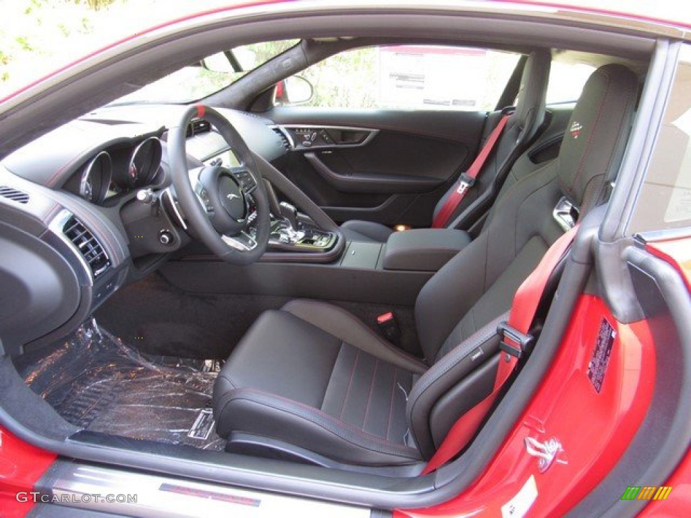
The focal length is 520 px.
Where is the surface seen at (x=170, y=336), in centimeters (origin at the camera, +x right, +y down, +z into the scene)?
(-67, 30, 201)

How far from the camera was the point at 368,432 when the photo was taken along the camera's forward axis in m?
1.30

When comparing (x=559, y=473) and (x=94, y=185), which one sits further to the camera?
(x=94, y=185)

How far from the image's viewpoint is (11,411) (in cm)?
116

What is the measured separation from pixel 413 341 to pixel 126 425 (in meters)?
0.99

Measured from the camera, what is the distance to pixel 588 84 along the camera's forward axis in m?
1.19

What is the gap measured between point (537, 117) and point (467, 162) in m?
0.83

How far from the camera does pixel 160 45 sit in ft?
2.81

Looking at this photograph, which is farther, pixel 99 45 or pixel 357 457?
pixel 357 457

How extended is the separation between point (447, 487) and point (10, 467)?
905mm

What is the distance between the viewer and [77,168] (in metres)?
1.33

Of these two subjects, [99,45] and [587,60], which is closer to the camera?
[99,45]

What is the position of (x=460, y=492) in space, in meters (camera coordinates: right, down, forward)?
(0.22, 0.45, 1.01)

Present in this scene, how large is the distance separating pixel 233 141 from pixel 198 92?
145 centimetres

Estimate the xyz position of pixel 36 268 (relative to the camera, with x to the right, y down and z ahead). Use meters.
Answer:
(-0.70, 0.02, 1.18)

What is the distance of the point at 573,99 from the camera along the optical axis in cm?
253

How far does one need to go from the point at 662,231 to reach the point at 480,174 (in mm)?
1959

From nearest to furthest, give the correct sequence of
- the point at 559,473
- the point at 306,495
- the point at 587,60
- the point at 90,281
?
the point at 559,473
the point at 306,495
the point at 90,281
the point at 587,60

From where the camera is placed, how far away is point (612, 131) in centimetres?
106

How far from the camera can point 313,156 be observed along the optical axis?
10.4 feet

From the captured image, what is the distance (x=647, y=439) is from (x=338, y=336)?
1.04 meters

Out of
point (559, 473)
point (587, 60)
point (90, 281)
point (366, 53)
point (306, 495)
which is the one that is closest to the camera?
point (559, 473)

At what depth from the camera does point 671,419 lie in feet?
2.19
